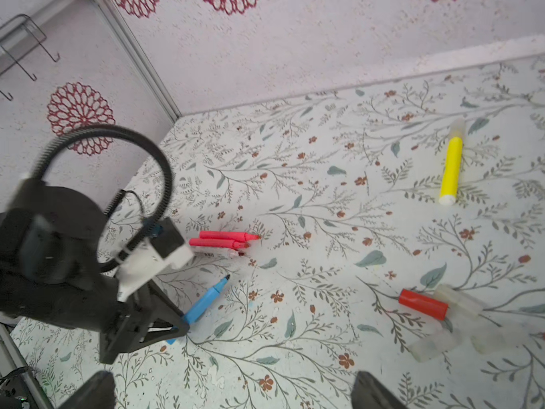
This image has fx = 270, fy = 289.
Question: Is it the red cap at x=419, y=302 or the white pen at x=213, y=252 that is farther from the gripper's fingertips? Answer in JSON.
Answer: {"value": "white pen"}

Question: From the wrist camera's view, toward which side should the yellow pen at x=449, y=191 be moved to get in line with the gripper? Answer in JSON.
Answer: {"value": "left"}

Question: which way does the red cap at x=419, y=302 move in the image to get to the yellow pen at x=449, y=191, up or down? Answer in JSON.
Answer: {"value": "up"}

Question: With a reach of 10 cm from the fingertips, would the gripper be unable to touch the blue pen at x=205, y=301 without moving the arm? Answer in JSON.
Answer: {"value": true}

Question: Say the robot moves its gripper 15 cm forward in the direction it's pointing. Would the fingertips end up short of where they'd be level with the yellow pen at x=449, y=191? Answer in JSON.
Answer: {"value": true}

